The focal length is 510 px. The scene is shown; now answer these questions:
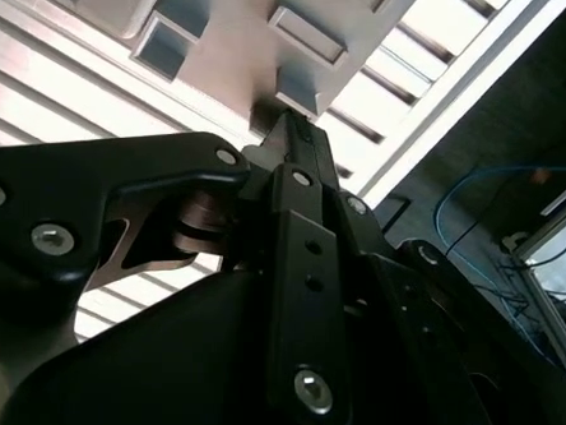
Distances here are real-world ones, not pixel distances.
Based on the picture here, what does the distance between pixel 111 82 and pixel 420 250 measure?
1.041ft

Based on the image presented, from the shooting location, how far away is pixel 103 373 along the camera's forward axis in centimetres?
6.4

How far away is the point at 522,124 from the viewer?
1.29 m

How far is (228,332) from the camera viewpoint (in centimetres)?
8.0

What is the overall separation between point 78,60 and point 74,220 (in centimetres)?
32.7

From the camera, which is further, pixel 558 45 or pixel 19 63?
pixel 558 45

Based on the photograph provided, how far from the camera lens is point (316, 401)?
0.07 m

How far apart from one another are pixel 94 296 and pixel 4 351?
461mm

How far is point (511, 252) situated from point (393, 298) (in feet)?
4.83

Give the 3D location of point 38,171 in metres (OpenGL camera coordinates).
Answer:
(-0.042, 0.007, -0.085)

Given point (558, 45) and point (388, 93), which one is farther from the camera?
point (558, 45)

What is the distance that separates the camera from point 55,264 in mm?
71

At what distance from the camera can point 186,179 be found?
0.10 m

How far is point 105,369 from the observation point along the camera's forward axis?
0.07 metres

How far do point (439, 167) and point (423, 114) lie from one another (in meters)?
1.04

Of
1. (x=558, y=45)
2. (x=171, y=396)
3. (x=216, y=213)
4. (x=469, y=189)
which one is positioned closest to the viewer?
(x=171, y=396)

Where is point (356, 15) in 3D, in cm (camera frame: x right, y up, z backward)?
(5.0, 13.3, -33.6)

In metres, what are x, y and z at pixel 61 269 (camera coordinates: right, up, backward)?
(-0.032, -0.008, -0.071)

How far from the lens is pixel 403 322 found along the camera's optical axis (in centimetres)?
8.7

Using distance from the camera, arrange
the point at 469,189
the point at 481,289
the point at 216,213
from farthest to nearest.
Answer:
the point at 481,289 → the point at 469,189 → the point at 216,213

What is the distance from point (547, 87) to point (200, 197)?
133.3 cm

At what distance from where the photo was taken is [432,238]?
152.0cm

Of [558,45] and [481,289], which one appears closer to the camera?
[558,45]
